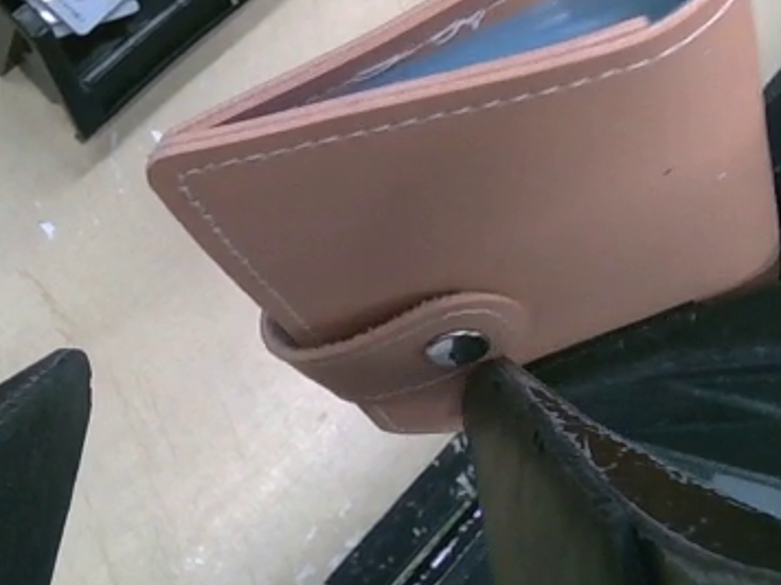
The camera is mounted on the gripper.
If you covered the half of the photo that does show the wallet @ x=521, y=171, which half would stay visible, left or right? Left
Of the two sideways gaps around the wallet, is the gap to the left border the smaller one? No
